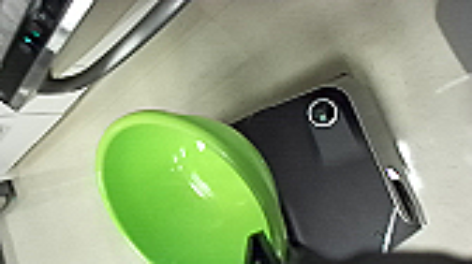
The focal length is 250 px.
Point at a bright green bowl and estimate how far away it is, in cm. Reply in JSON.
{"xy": [169, 192], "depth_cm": 18.2}
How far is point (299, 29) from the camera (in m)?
0.779
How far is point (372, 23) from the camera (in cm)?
67.8
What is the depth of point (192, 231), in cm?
17.7
